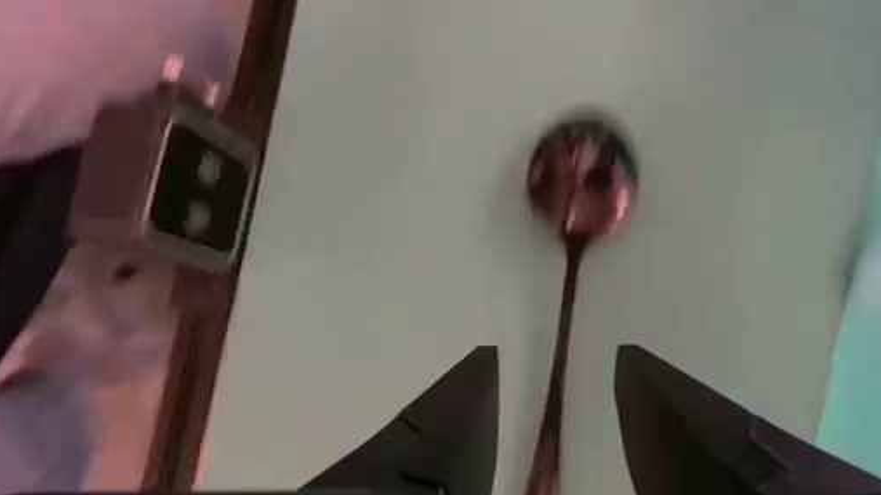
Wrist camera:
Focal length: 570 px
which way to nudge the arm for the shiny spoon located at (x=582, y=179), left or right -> right
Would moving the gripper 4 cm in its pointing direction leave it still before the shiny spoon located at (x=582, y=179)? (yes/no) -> yes
